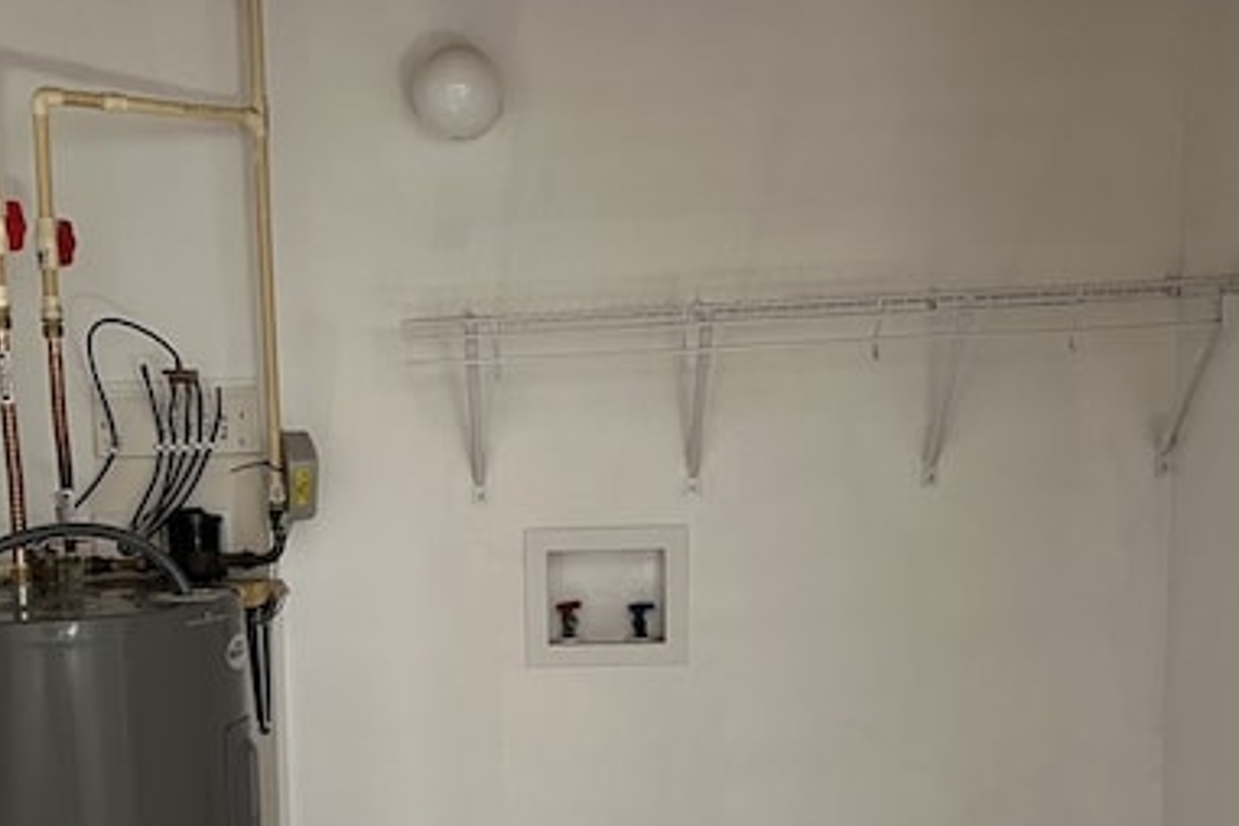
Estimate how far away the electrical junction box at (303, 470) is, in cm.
229.3
